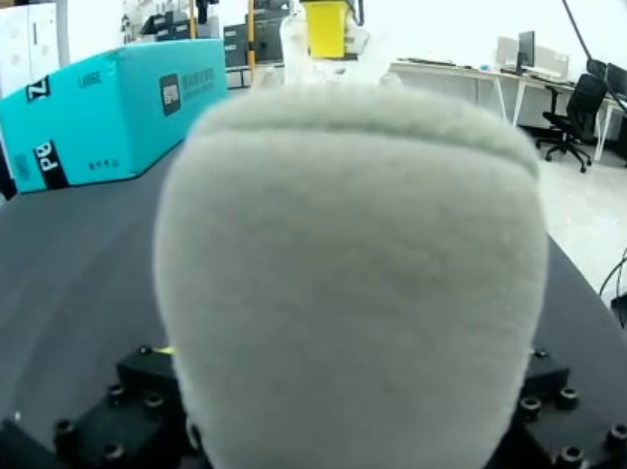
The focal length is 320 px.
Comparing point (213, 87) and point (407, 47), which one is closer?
point (213, 87)

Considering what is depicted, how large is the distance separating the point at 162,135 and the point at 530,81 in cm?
301.4

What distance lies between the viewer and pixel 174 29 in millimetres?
2205

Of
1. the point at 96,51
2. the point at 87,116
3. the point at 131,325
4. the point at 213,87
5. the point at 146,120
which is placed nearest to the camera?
the point at 131,325

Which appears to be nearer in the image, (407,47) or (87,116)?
(87,116)

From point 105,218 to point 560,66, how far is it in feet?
12.91

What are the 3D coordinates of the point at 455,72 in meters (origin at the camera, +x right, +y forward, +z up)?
(1.190, 2.248, 1.386)

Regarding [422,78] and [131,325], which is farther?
[422,78]

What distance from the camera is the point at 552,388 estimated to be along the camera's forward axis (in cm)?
5.5

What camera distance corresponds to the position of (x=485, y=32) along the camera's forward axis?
7.677 feet

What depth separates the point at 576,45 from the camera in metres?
2.16

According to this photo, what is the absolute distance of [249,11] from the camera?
1.99 m

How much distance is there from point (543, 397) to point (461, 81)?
10.903 ft

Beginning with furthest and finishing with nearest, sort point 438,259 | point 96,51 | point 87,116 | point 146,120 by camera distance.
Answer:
point 96,51 > point 146,120 > point 87,116 > point 438,259

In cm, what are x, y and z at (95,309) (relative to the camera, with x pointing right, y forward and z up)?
(-14.1, 16.3, -4.9)

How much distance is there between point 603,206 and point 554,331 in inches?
100.04

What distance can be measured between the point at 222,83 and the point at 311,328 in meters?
0.68

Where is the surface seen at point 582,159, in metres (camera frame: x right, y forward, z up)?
(2.686, 2.251, 0.739)

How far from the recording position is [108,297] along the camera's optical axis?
0.17 meters

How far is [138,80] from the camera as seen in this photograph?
0.31 m

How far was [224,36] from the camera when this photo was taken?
2.34 m

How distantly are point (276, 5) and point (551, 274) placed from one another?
110.67 inches

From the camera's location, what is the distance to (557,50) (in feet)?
7.42
